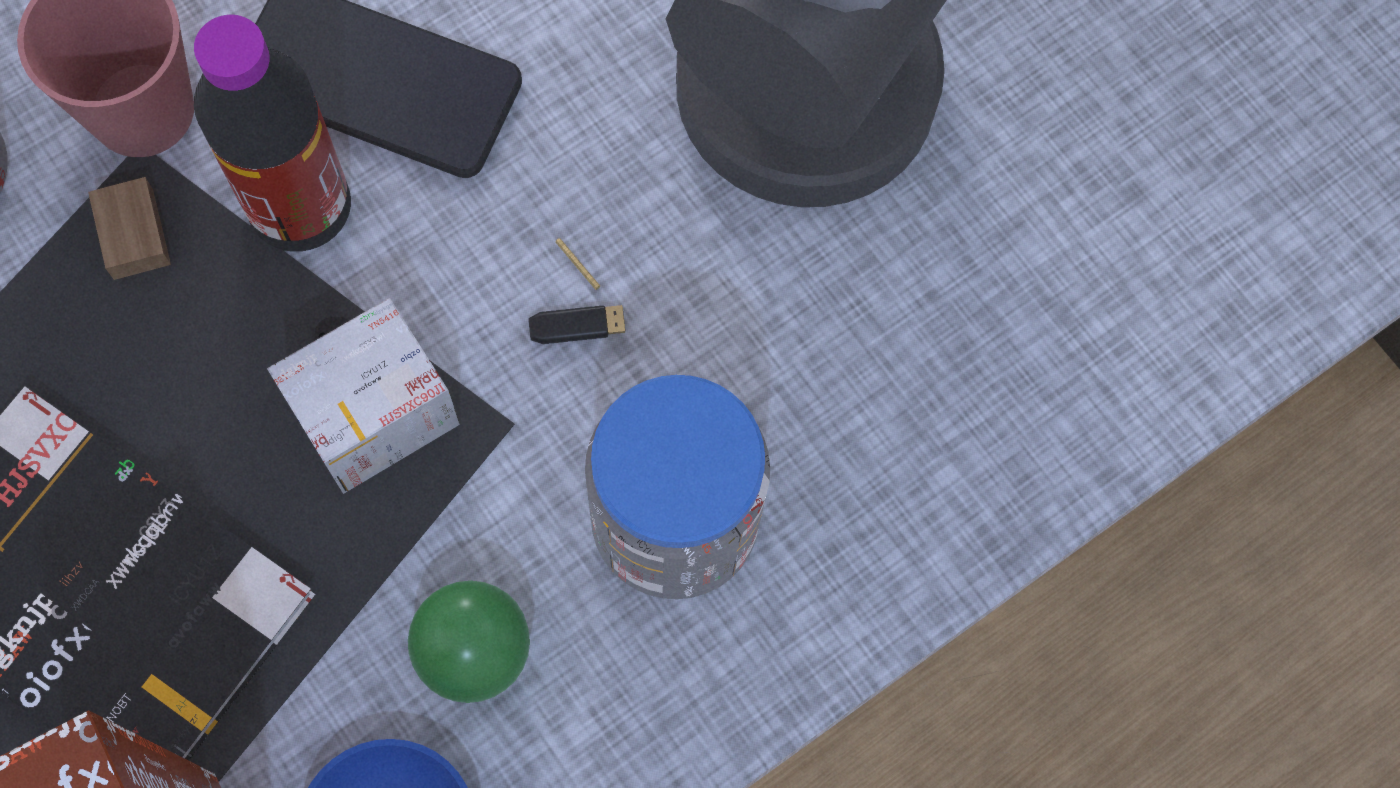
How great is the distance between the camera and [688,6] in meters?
0.875

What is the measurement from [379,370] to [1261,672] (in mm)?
907

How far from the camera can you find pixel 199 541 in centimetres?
91.5

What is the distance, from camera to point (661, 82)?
101.2cm

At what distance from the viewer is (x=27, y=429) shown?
930 millimetres

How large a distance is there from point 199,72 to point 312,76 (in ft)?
0.204

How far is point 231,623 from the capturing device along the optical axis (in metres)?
0.904

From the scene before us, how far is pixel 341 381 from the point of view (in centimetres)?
89.5

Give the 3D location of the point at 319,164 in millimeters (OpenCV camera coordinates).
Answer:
(-182, -110, 909)

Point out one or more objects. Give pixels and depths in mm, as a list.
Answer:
- box (366, 395): 893 mm
- block (129, 228): 961 mm

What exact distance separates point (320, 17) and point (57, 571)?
32.0 cm

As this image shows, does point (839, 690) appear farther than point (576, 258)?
No

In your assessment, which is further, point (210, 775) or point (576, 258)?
point (576, 258)

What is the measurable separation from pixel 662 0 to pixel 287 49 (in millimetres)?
201

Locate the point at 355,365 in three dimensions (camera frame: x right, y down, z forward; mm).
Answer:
(-162, -13, 897)

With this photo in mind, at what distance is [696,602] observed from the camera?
36.55 inches

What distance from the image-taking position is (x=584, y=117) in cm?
100.5

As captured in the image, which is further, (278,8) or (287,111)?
(278,8)
